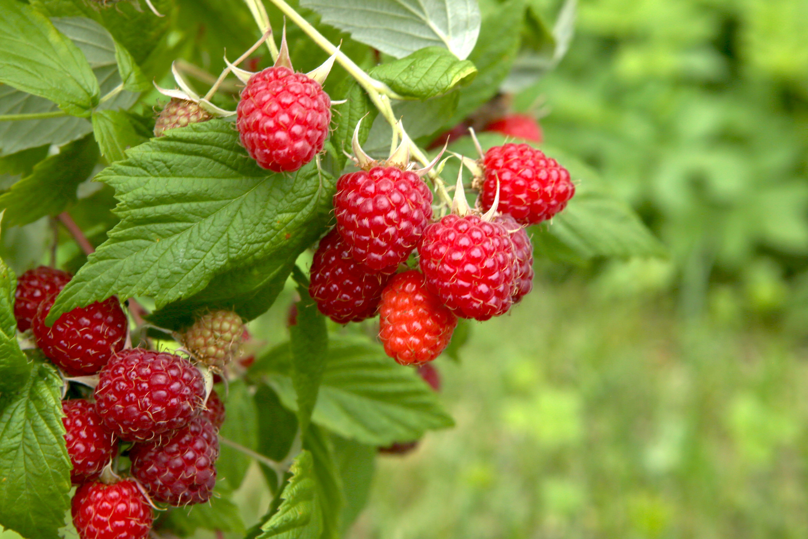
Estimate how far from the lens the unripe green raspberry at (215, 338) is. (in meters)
0.212m.
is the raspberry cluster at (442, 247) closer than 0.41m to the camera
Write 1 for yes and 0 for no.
1
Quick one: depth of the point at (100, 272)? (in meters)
0.195m.
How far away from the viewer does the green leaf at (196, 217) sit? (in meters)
0.204m.
